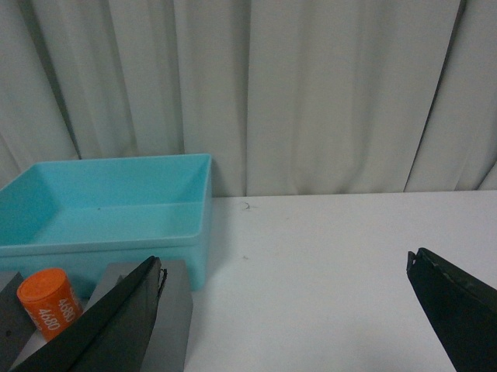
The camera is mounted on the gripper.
(1) If the end effector should aim straight at the orange cylinder at <47, 296>, what in-plane move is needed? Roughly is fine.
Solution: Move 0.22 m to the left and 0.19 m down to align with the orange cylinder at <47, 296>.
